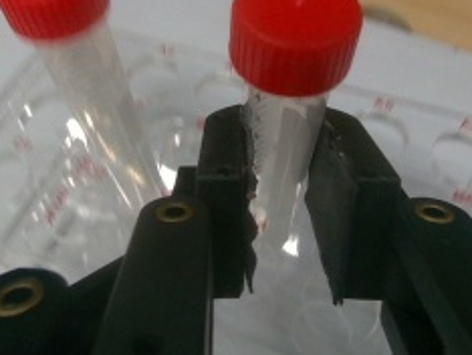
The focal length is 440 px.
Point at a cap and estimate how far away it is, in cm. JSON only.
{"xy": [297, 21], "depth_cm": 5.3}
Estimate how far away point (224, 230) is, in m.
0.078
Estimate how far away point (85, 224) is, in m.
0.185
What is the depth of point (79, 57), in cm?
9.2
